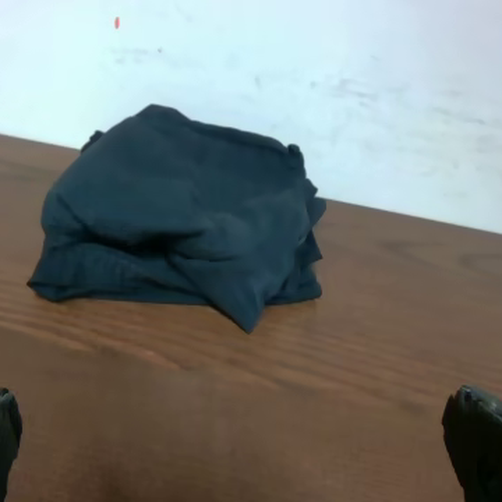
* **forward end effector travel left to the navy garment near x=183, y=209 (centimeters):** 26.7
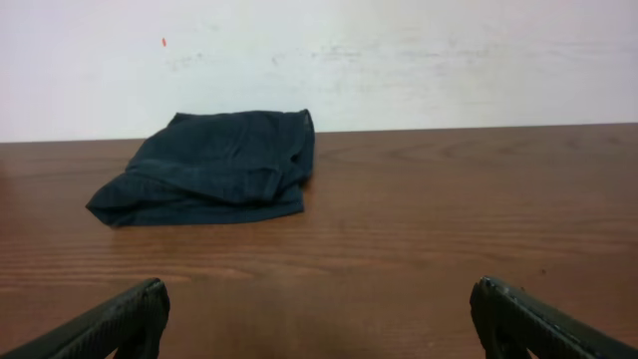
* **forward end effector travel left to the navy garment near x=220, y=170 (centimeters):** 27.9
